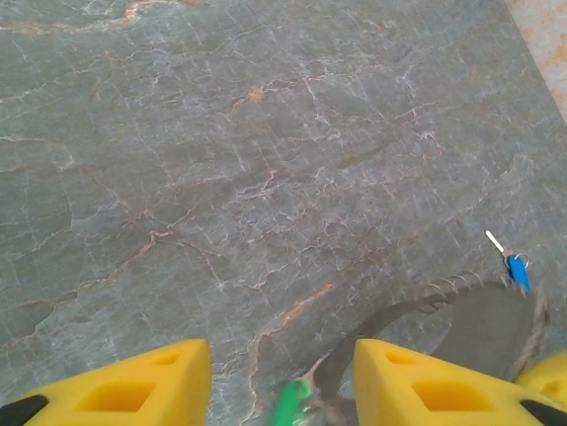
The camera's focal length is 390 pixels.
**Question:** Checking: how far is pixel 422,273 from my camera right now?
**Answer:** 344 millimeters.

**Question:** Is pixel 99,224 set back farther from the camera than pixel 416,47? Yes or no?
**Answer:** No.

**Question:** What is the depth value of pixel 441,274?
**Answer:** 355 millimeters, roughly.

